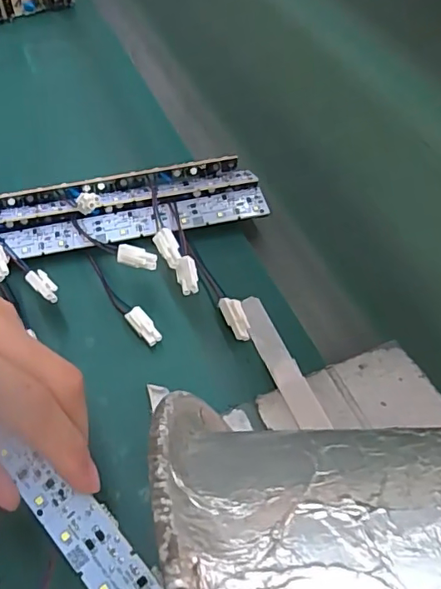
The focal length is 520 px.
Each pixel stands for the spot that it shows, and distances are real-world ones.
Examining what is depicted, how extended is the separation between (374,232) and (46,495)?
0.28m

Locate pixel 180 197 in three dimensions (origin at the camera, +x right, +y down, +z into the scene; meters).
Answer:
(-0.029, -0.066, 0.339)

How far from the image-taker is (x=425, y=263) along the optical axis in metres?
0.38

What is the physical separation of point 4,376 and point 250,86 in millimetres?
376

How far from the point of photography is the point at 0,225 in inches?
12.51

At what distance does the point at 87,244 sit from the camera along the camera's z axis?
0.32 m

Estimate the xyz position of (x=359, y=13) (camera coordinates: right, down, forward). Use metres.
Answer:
(0.137, -0.284, 0.513)

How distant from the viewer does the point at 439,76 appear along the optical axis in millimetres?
453

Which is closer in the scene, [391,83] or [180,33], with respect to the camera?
[391,83]

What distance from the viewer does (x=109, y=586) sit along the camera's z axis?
0.695ft

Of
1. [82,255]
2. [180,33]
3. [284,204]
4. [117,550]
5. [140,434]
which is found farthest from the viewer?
[180,33]

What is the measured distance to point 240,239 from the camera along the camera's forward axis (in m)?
0.34

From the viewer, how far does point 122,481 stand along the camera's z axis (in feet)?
0.87

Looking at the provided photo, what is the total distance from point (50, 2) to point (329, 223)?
362mm

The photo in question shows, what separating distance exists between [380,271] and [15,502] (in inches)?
10.68

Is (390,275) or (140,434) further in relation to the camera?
(390,275)

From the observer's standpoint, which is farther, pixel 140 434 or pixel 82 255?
pixel 82 255

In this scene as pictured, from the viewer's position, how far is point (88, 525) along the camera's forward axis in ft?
0.70

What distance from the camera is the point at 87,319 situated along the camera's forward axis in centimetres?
30.3

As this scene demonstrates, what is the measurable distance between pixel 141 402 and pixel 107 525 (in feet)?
0.26

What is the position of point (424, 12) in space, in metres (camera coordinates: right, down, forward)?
(0.191, -0.272, 0.497)

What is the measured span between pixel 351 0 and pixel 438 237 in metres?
0.31

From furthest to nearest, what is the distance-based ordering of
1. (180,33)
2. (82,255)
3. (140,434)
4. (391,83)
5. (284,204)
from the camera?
(180,33) → (391,83) → (284,204) → (82,255) → (140,434)
